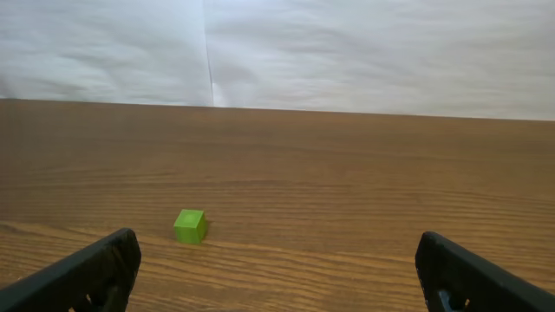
Along where the gripper points, the separation between its tips and the green cube located at [189, 225] is 16cm.
To line the gripper up with the green cube located at [189, 225], it needs to move 10cm to the left.
